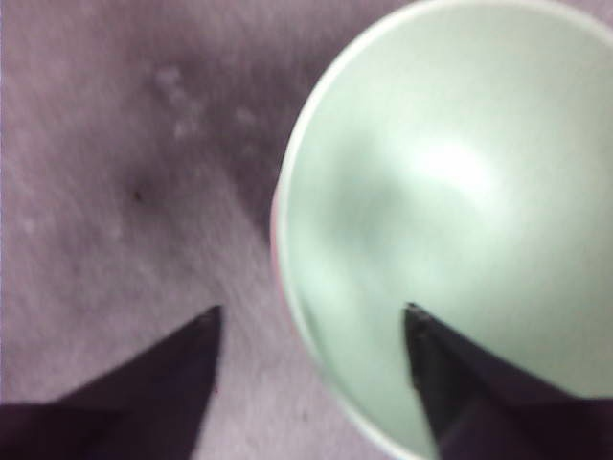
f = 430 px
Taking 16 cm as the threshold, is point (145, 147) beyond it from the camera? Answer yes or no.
yes

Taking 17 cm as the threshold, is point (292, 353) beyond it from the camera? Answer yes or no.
yes

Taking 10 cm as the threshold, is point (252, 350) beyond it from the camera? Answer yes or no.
yes

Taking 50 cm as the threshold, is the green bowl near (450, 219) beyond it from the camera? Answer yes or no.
no

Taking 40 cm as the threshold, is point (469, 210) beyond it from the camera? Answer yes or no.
no

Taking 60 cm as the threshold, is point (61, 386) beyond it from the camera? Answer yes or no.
no

